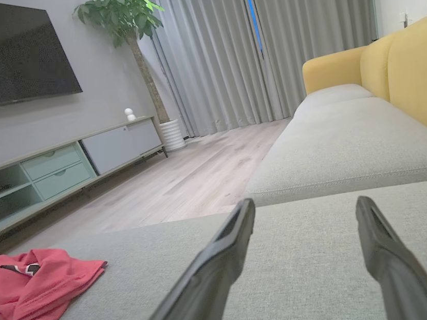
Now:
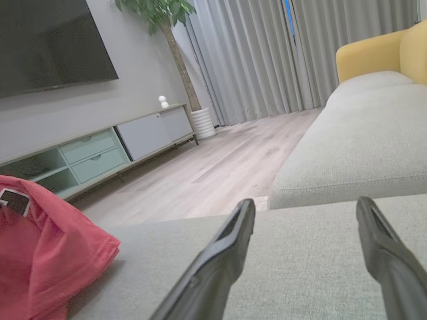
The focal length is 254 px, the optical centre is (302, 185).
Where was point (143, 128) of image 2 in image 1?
[109, 141]
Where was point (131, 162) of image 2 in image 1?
[97, 176]
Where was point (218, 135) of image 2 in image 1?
[188, 146]
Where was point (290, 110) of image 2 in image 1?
[260, 121]
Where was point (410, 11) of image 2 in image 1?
[369, 28]
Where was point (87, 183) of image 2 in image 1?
[51, 200]
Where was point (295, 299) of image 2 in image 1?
[263, 265]
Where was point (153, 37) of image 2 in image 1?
[118, 49]
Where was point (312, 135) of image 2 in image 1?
[279, 145]
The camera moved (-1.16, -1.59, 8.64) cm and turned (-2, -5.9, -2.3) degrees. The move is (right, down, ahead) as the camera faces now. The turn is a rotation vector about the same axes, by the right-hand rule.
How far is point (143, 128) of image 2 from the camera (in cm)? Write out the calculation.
Match in image 1: (109, 141)
Lens distortion: small
With the camera's turn undone = (109, 141) rotated by (2, 5.9, 2.3) degrees = (148, 128)
Shift in x = 148 - 143 = 5 px, too small to triangulate
Depth ≈ 222.5 cm
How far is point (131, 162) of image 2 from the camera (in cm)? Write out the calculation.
Match in image 1: (97, 176)
Lens distortion: small
With the camera's turn undone = (97, 176) rotated by (2, 5.9, 2.3) degrees = (137, 161)
Shift in x = 137 - 131 = 6 px, too small to triangulate
Depth ≈ 210.3 cm
